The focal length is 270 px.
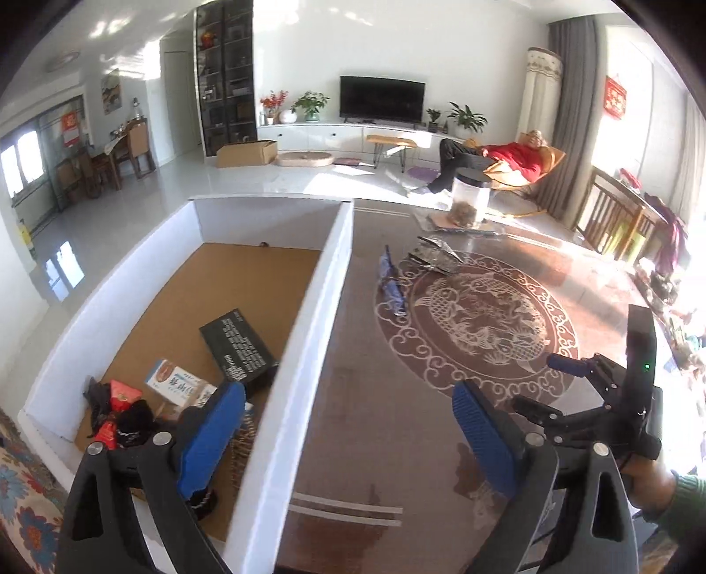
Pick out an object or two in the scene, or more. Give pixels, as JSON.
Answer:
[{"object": "window", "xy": [688, 273]}]

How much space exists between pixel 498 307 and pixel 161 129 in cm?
464.1

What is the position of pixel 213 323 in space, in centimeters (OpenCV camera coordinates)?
(-17.3, 2.2, 32.6)

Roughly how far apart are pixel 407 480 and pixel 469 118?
3.038 meters

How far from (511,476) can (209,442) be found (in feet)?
0.317

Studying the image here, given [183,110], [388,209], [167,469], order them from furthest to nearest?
[183,110], [388,209], [167,469]

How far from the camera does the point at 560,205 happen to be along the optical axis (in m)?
1.837

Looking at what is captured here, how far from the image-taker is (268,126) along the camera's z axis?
2447mm

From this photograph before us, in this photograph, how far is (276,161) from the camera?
8.173 ft

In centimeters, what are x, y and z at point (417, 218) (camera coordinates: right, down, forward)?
(16.4, -19.9, 57.7)

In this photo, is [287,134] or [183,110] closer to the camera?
[287,134]

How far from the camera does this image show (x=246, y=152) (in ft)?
7.753

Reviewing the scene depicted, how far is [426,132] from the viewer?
2.252 meters

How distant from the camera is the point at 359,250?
47.9cm

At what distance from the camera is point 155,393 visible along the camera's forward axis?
26.2cm

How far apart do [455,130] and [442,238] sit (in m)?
2.582

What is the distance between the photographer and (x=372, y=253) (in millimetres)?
472

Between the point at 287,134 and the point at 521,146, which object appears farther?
the point at 287,134
